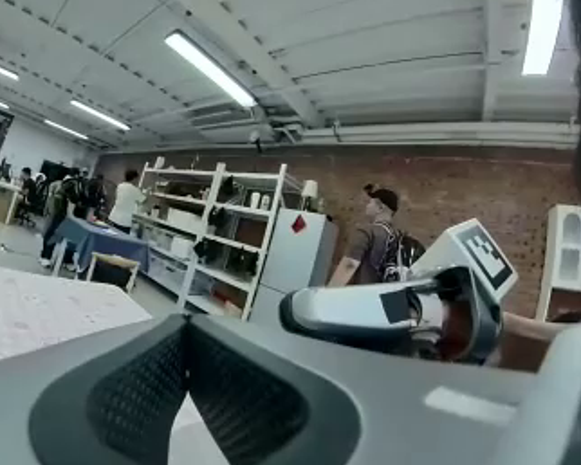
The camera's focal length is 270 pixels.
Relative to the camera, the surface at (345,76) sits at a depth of 8.6 feet.
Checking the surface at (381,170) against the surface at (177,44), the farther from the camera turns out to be the surface at (381,170).
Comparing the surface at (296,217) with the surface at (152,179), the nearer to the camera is the surface at (296,217).
